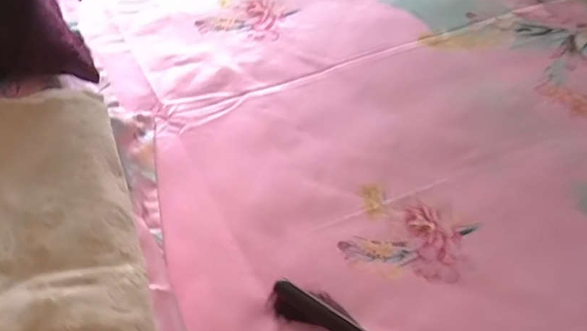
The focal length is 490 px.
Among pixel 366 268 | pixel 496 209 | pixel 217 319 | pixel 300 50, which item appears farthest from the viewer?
pixel 300 50

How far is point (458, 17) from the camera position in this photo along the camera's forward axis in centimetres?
114.7

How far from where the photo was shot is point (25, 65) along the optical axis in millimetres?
774

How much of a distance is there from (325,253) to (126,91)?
0.486 meters

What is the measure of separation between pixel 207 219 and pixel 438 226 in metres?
0.371

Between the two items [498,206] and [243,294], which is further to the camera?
[498,206]

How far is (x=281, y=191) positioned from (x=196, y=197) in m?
0.144

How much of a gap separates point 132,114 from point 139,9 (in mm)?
327

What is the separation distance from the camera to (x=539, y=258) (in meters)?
0.828

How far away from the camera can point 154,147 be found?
846 millimetres

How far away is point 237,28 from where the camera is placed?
1.075m

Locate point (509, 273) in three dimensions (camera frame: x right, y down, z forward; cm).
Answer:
(31.6, 16.7, 80.5)

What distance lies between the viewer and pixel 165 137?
86.9 centimetres

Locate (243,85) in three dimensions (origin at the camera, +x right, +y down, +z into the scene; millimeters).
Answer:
(-103, -152, 966)

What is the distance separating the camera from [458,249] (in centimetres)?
81.5

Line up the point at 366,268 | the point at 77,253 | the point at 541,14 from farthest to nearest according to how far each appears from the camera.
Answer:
the point at 541,14 > the point at 366,268 > the point at 77,253

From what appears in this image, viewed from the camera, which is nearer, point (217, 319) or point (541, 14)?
point (217, 319)

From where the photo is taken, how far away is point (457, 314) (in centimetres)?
75.9

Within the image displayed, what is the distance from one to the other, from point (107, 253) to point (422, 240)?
19.39 inches

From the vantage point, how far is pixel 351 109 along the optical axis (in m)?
0.966

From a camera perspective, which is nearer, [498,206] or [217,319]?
[217,319]

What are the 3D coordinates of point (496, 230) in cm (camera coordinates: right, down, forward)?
(31.3, 10.9, 85.4)

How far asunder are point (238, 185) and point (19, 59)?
1.380ft
